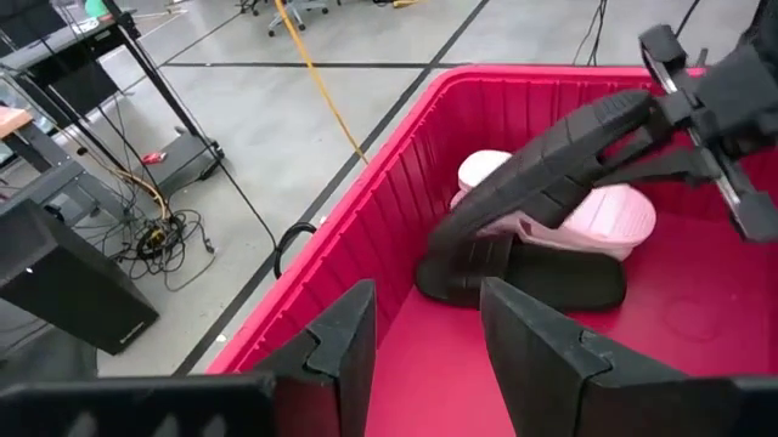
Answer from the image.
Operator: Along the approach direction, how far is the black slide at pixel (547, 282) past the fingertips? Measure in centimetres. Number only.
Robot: 32.7
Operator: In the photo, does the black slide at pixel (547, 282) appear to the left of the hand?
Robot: Nope.
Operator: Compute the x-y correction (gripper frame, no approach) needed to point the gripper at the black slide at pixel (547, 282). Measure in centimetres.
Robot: right 17.7 and down 17.5
